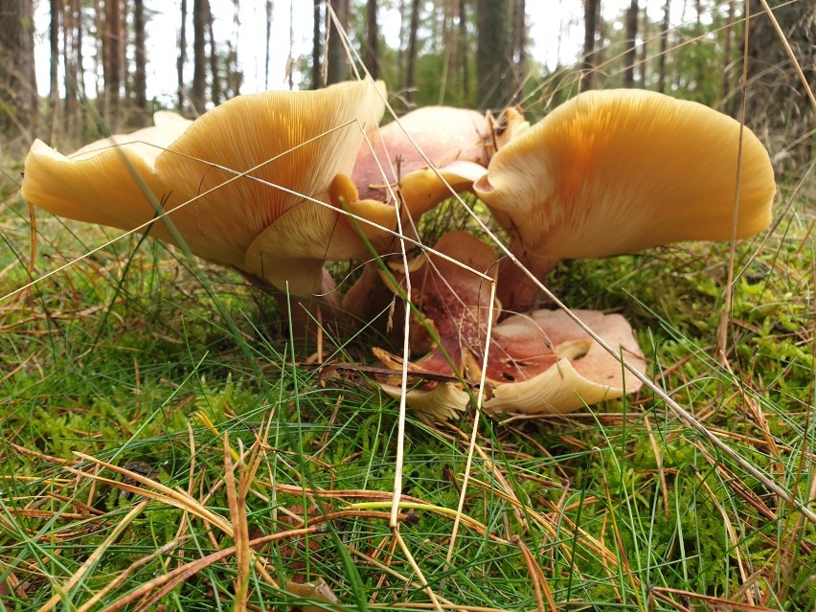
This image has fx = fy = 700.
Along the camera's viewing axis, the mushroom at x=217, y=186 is 7.6 inches out.
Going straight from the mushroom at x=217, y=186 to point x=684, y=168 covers 5.2 inches.
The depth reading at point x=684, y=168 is 8.0 inches.
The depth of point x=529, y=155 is 8.0 inches.
